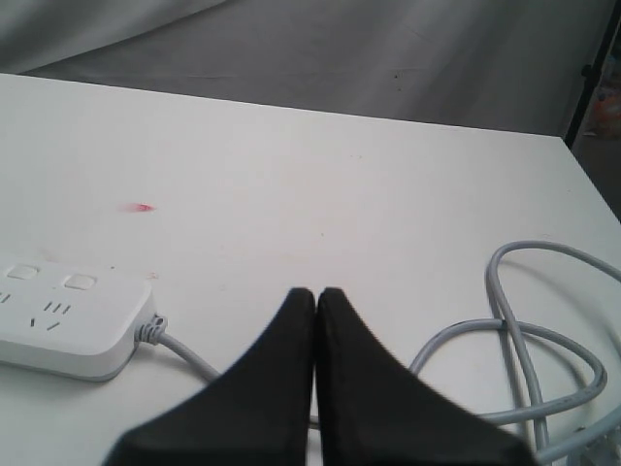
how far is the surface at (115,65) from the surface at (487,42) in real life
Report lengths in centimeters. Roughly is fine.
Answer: Approximately 90 cm
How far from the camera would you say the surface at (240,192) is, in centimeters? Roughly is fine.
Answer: Approximately 49 cm
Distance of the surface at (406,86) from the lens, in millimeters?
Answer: Approximately 1181 mm
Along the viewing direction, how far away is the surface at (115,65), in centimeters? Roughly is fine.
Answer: Approximately 121 cm
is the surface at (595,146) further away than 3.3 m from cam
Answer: No
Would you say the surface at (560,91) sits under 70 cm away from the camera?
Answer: No
